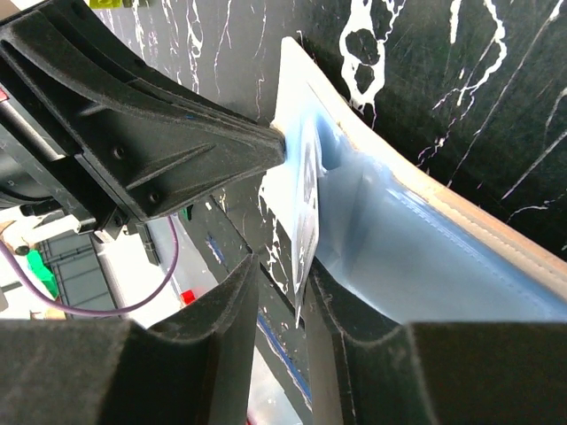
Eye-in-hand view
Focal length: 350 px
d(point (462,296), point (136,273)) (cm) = 271.7
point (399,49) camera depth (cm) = 11.2
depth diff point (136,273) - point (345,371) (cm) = 249.7
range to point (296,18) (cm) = 14.7
